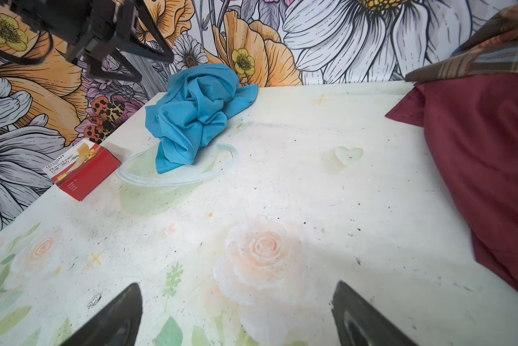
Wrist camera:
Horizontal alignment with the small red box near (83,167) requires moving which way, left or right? left
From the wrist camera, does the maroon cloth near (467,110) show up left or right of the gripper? right
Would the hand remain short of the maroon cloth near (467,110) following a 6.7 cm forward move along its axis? yes
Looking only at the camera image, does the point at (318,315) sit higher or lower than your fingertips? lower
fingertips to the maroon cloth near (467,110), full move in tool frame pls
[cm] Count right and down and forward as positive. 22.8, -6.0, 13.6
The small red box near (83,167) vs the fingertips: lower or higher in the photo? higher
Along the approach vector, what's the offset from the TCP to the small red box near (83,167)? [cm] 28.6
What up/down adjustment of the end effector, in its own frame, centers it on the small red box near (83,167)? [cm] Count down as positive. 5.7
